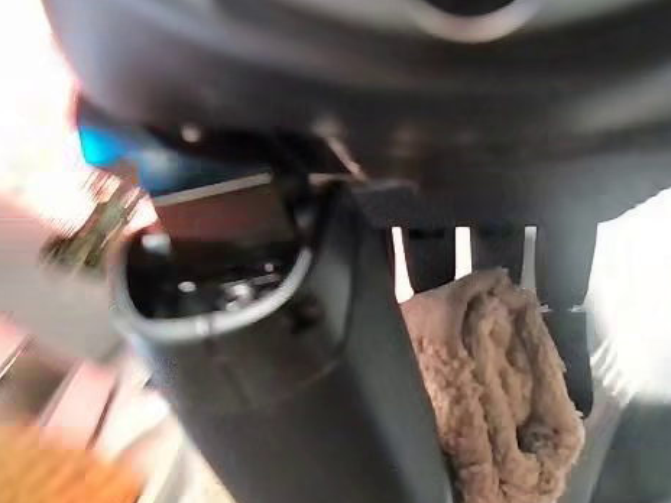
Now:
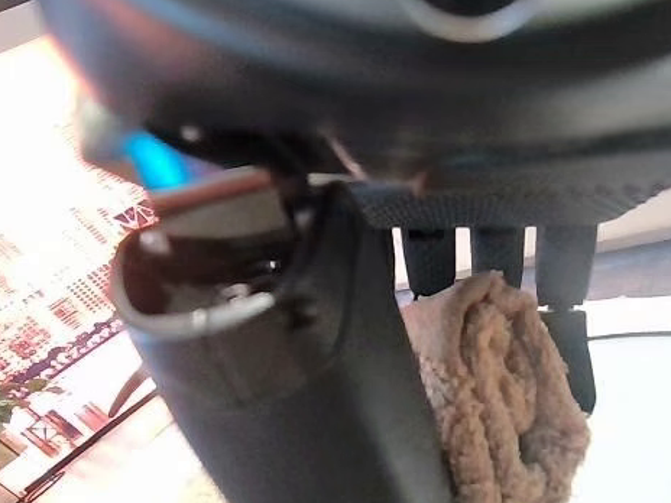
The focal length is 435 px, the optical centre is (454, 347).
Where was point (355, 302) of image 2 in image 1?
on the gripper
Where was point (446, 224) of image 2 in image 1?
on the gripper
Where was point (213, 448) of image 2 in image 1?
on the gripper
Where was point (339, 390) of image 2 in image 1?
on the gripper
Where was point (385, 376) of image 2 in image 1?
on the gripper
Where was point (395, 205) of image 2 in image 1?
on the gripper
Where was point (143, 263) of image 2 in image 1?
on the gripper
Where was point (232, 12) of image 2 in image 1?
on the gripper
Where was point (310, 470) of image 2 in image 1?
on the gripper
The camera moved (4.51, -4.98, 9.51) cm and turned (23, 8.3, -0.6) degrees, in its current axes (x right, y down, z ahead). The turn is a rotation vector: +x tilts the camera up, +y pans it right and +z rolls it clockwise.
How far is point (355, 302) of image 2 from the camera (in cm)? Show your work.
Match in image 1: it moves with the camera, so can't triangulate
Estimated depth ≈ 7.5 cm
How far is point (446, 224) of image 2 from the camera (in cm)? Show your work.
Match in image 1: it moves with the camera, so can't triangulate
Estimated depth ≈ 8.2 cm
